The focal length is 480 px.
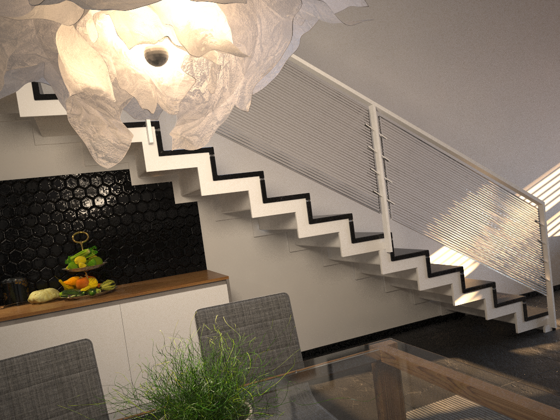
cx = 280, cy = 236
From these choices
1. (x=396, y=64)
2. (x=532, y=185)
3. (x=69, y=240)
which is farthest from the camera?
(x=532, y=185)

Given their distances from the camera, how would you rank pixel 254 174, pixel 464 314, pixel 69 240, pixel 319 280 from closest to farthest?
1. pixel 254 174
2. pixel 69 240
3. pixel 319 280
4. pixel 464 314

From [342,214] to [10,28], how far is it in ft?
7.93

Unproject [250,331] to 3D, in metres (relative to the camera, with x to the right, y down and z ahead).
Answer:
(-0.13, 0.41, 2.09)

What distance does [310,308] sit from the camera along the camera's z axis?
13.5 ft

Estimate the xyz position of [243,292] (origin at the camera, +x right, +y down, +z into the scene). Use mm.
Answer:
(-296, 451, 3889)

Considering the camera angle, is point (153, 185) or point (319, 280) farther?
point (319, 280)

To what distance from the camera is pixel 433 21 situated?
4.58 m

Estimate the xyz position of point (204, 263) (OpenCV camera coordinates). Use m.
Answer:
(-0.59, 0.21, 3.75)

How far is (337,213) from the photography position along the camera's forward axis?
4.21m

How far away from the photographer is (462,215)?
352 cm

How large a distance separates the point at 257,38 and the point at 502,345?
342cm

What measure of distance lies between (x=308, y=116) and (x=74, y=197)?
172cm

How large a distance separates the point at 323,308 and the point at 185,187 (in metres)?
1.59

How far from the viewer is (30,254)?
3295 mm

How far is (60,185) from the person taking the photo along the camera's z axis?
336 cm

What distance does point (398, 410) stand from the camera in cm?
130

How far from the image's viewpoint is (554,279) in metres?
5.22

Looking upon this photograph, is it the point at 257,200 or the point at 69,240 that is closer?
the point at 257,200

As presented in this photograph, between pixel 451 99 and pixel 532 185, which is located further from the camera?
pixel 532 185

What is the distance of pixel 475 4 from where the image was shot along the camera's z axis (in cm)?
477

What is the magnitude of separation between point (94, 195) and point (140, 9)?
8.77 feet

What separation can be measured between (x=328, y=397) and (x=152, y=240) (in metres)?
2.45
